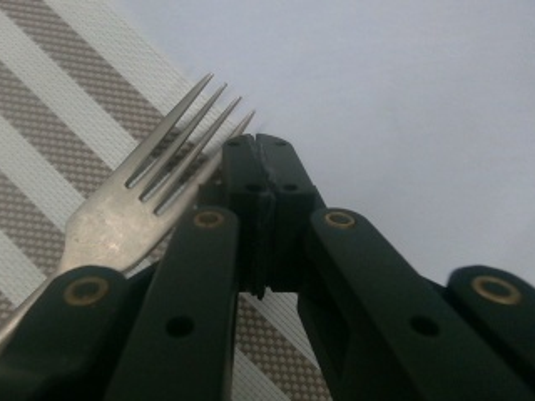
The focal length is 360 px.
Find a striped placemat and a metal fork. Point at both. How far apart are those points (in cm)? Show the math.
Striped placemat: pixel (25, 87), depth ~ 11.0 cm
Metal fork: pixel (124, 219), depth ~ 10.6 cm
Offset in the image plane ~ 5.1 cm
Depth offset = 11.0 - 10.6 = 0.4 cm
Total distance = sqrt(offset in the image plane**2 + depth offset**2) = sqrt(5.1**2 + 0.4**2) = 5.1 cm
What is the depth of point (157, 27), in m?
0.118
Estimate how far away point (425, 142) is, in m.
0.120
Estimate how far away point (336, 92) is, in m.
0.120
